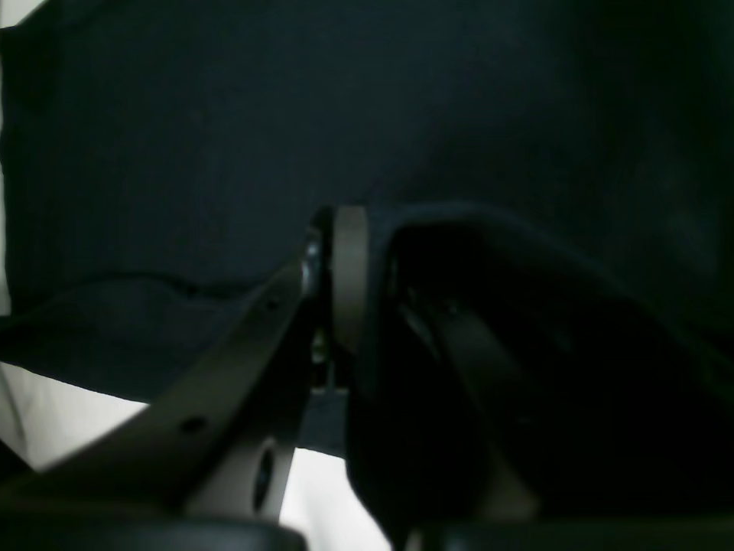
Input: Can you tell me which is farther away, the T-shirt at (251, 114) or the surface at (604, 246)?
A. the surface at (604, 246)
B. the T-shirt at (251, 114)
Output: B.
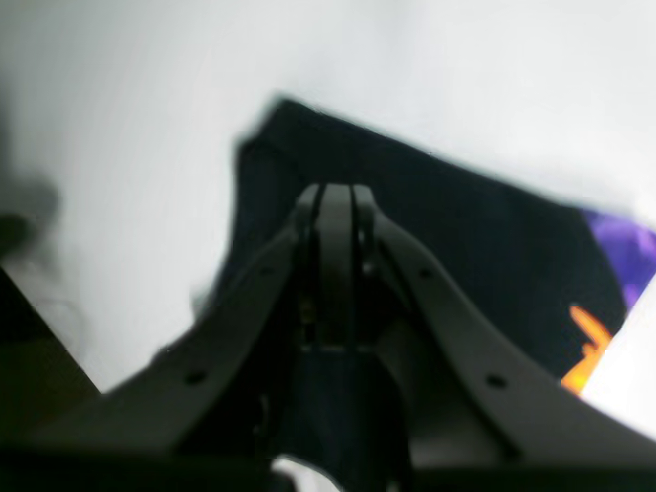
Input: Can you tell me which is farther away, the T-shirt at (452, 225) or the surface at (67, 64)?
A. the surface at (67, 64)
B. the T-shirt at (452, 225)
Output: A.
